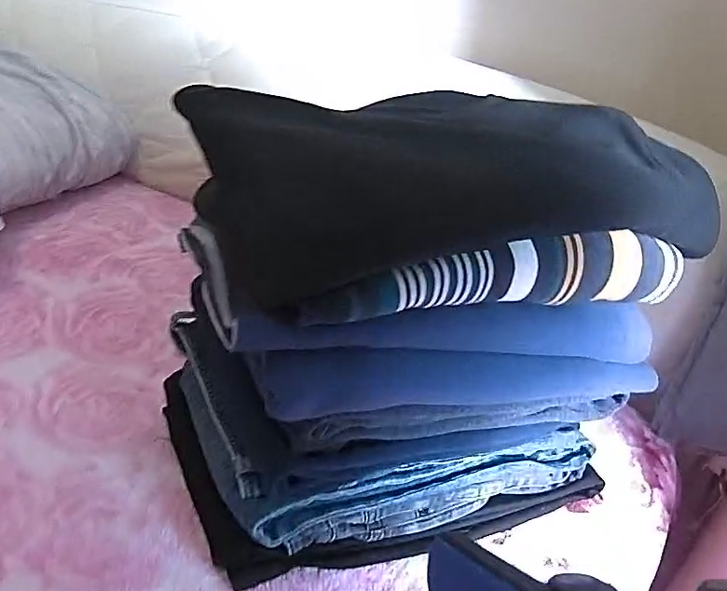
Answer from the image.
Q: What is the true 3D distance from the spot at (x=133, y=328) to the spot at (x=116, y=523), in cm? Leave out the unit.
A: 26.6
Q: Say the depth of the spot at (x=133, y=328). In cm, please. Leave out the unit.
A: 74.0
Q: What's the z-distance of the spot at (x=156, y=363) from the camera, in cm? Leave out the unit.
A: 69.7
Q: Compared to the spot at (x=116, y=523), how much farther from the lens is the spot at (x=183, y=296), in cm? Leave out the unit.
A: 27.1
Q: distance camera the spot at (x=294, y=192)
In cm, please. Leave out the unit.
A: 40.6
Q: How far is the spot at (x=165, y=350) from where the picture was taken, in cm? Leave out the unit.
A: 71.4
